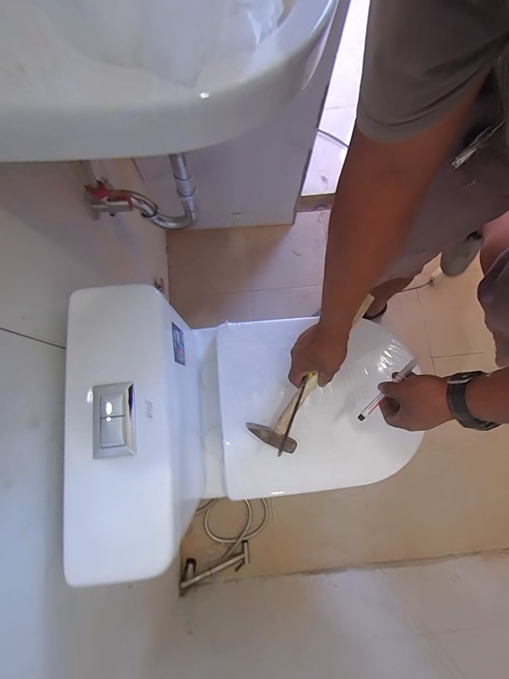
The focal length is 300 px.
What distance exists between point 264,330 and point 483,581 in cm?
87.0

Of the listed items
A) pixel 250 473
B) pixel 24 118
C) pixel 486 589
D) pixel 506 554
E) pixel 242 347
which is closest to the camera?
pixel 24 118

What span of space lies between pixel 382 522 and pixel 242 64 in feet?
3.869

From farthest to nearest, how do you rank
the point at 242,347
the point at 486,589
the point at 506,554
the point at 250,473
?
the point at 506,554, the point at 486,589, the point at 242,347, the point at 250,473

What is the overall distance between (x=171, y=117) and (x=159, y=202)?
46.9 centimetres

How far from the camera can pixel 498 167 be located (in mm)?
398

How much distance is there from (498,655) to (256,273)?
1080mm

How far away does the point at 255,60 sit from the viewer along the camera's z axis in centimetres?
24.2

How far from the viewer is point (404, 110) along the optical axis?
227 millimetres

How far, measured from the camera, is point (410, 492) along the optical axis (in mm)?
1027

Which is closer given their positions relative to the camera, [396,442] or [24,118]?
[24,118]

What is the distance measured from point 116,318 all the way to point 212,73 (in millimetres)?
286

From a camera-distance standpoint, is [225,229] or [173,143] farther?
[225,229]

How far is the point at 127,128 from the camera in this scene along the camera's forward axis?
0.239 meters

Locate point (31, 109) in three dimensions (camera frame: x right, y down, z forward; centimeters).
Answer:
(-16.4, -16.9, 22.0)

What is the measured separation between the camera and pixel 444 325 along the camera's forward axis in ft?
3.317

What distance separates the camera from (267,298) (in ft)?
3.514

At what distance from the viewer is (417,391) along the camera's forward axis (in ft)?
1.335

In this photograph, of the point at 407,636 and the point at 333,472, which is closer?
the point at 333,472

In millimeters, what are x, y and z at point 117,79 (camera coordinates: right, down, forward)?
(-104, -197, 227)

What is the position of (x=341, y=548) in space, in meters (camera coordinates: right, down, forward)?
(0.267, 0.640, 0.919)

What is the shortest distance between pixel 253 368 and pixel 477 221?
1.552ft

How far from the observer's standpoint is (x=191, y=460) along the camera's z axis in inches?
23.47
